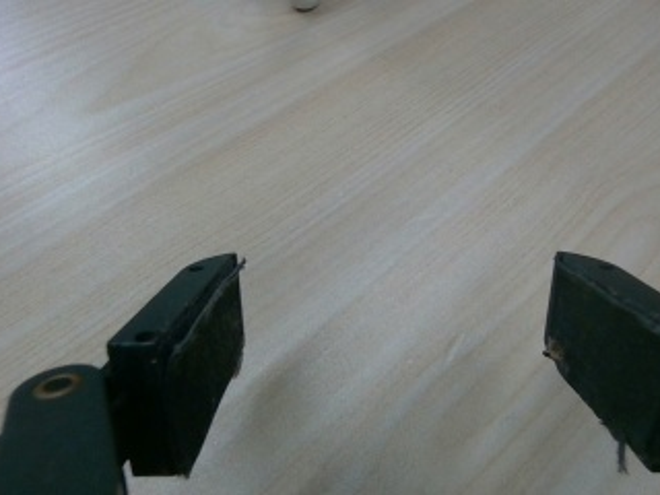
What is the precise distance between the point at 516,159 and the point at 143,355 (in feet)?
0.469

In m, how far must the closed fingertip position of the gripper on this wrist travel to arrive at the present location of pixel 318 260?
0.036

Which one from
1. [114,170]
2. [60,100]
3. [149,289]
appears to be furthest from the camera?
[60,100]

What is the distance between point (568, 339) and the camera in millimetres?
87

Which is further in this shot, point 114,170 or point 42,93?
point 42,93

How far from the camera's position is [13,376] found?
0.128 metres

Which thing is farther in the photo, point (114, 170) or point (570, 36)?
point (570, 36)

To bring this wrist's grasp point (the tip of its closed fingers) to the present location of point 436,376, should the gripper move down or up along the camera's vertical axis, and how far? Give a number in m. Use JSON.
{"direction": "down", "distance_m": 0.027}

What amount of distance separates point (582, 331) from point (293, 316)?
77 mm

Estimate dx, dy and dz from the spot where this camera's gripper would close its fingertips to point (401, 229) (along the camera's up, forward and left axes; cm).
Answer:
(1.3, 3.4, -0.6)

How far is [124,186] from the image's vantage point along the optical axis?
0.164 m

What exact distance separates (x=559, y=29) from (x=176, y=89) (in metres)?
0.177

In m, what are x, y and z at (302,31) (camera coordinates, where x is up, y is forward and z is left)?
(0.101, 0.211, 0.013)

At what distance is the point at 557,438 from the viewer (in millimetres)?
109

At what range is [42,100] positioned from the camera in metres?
0.193

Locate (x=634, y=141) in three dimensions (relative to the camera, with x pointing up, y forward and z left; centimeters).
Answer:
(4.1, 16.2, -11.6)

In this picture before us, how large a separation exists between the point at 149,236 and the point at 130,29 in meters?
0.126

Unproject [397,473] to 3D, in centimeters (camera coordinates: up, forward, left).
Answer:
(-5.5, 10.8, -1.6)

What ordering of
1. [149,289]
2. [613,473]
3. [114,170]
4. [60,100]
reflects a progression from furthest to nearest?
[60,100], [114,170], [149,289], [613,473]

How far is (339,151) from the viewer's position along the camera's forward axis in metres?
0.168

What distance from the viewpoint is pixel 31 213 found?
0.524ft

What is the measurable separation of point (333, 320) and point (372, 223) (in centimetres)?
3.7

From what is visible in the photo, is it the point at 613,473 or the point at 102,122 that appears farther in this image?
the point at 102,122

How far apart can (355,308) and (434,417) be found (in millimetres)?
37

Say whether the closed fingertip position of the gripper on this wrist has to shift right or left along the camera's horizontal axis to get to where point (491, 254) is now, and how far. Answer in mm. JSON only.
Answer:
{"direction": "right", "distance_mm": 34}

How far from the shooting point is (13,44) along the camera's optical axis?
21.6 cm

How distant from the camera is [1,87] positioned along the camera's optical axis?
0.199 metres
